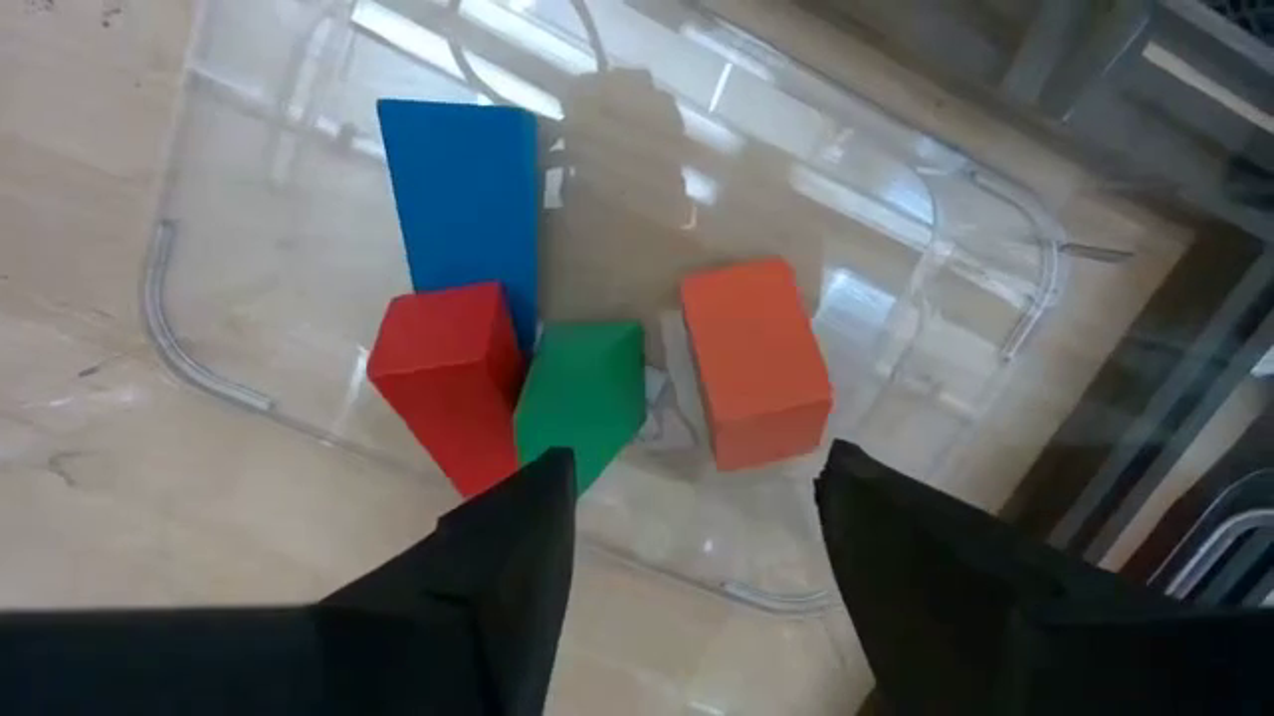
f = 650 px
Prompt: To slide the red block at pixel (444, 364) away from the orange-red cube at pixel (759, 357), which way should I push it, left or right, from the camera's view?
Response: left

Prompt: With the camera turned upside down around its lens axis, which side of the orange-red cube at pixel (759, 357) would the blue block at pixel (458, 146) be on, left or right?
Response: right

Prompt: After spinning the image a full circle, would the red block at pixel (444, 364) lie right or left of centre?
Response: left

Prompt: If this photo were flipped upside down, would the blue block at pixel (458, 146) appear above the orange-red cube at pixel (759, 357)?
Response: no

